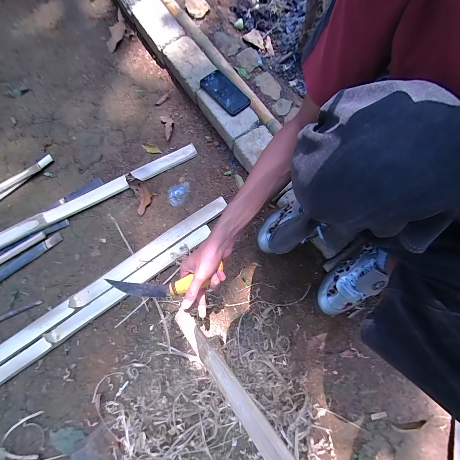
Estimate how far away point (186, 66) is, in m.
0.767
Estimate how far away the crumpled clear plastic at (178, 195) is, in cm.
73.8
